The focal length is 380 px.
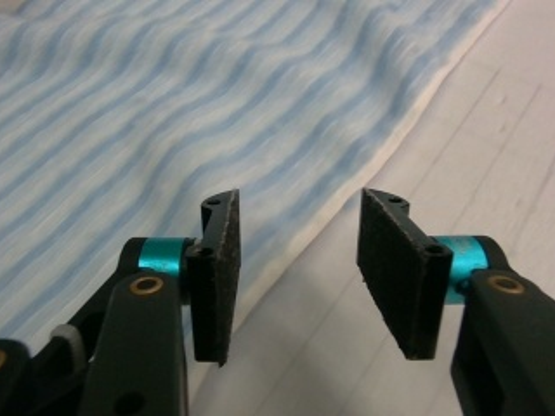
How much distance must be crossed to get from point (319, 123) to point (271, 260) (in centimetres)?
7.2

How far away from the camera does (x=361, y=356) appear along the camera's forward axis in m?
0.12

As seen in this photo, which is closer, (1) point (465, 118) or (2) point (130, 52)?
(1) point (465, 118)

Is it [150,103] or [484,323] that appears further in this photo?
[150,103]

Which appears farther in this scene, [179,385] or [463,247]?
[463,247]

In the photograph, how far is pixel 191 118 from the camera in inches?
7.04

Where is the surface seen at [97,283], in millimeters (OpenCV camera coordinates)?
(-66, 28, 135)

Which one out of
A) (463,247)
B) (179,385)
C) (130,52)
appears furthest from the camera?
(130,52)

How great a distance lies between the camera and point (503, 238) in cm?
14.1

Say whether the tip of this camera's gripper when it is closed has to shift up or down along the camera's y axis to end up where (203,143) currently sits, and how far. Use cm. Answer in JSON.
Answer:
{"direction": "up", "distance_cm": 3.6}

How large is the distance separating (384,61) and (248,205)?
111 millimetres

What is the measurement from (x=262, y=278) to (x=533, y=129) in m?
0.14

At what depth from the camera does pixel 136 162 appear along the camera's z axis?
0.17 meters

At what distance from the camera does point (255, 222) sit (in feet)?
0.48

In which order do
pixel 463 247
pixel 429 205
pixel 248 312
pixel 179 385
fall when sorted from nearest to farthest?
1. pixel 179 385
2. pixel 463 247
3. pixel 248 312
4. pixel 429 205

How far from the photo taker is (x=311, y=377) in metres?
0.12

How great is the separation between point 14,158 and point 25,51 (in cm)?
8.7

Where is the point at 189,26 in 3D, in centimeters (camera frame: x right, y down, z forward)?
(-5.2, -10.8, 22.1)

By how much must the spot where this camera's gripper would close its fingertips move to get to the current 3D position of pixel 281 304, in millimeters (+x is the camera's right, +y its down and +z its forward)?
(-3, 27, 17)

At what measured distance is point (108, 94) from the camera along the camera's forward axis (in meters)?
0.19

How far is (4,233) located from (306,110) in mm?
140

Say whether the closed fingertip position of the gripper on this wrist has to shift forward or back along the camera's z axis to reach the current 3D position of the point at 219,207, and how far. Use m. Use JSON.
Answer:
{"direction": "back", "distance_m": 0.018}

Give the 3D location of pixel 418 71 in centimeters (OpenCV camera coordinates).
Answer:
(7.1, -6.9, 19.3)

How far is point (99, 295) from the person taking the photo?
2.80 inches

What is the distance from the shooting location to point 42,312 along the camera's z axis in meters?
0.13

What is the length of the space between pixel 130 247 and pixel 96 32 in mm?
197

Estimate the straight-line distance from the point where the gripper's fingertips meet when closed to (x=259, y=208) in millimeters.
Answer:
40
